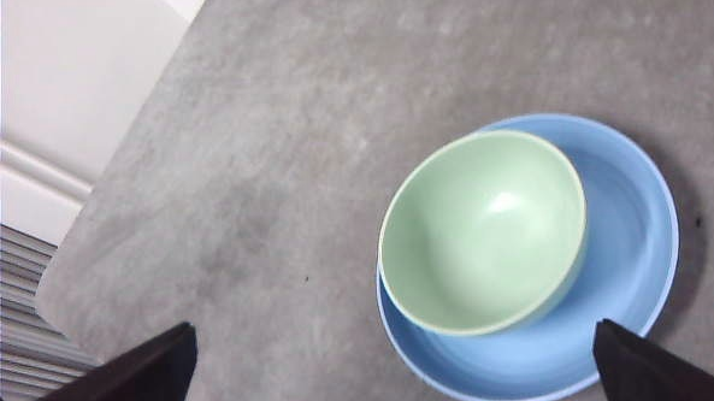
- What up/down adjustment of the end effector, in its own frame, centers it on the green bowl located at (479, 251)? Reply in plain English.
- The TCP, moving up or down in the gripper frame to center on the green bowl located at (479, 251), needs to go 0.095 metres down.
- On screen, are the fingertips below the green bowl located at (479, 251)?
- Yes.
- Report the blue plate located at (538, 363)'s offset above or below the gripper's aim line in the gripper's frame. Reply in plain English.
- To bring the jaws onto the blue plate located at (538, 363) vertically in the wrist view, the gripper should travel 0.132 metres down.
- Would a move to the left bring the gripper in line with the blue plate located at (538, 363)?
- No.
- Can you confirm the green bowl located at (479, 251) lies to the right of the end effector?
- Yes.
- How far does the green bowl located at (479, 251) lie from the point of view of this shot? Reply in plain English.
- From the lens, the green bowl located at (479, 251) is about 0.383 metres away.
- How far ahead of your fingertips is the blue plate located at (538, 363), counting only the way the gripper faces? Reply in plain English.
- Depth-wise, along the approach, the blue plate located at (538, 363) lies in front of the fingers by 0.166 metres.
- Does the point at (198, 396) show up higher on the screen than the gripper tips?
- No.
